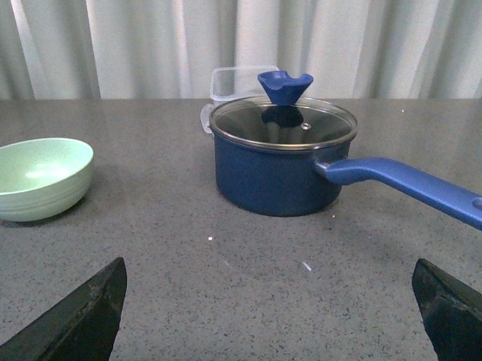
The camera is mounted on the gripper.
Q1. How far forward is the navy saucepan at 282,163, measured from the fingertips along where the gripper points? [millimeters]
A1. 234mm

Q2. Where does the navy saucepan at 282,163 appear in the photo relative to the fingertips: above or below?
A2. above

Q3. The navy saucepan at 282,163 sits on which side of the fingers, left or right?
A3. right

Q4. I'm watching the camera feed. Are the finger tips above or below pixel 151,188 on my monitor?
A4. below

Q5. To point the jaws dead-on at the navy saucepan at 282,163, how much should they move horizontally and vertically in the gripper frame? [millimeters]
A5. right by 38mm; down by 79mm

